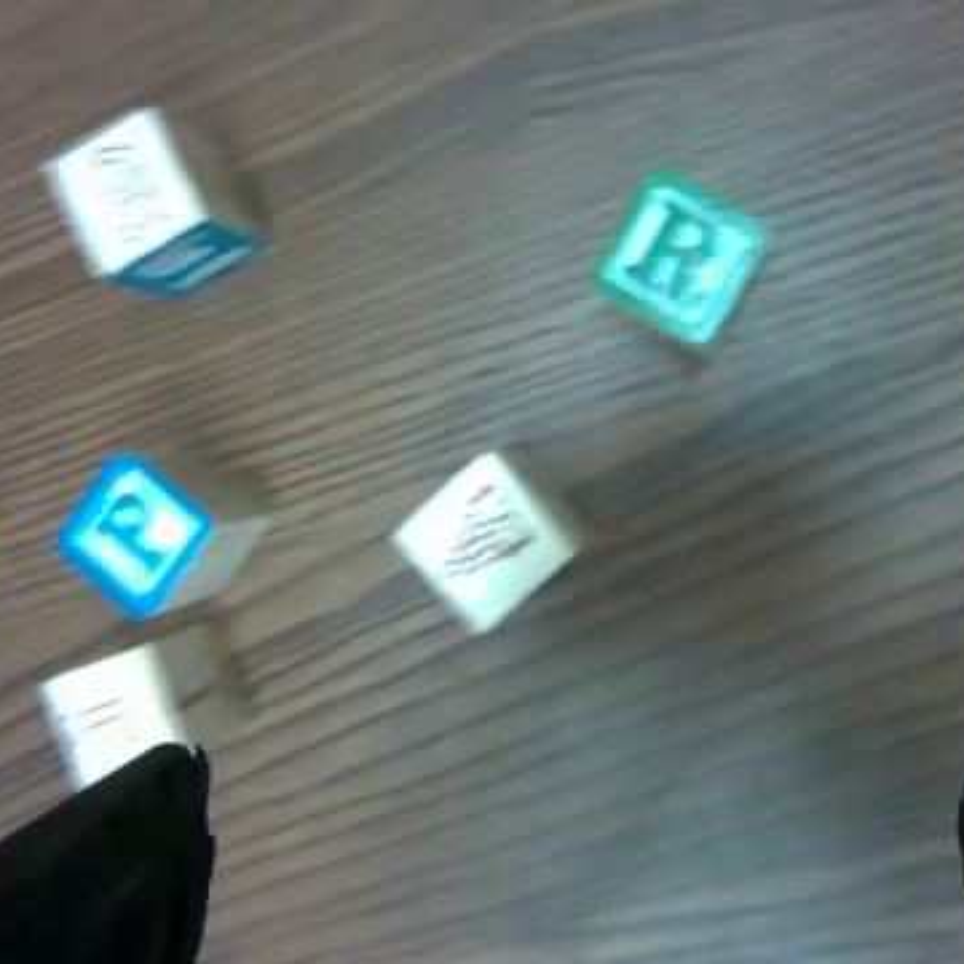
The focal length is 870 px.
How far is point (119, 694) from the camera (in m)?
0.207
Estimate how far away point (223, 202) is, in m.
0.211
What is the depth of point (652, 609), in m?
0.220
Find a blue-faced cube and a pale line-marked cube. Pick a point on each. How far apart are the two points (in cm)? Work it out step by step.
Blue-faced cube: pixel (137, 531), depth ≈ 20.4 cm
Pale line-marked cube: pixel (486, 539), depth ≈ 19.4 cm
Offset across the image ≈ 8.4 cm
Depth offset = 20.4 - 19.4 = 1.0 cm
Distance = √(offset across the image² + depth offset²) = √(8.4² + 1.0²) = 8.5 cm
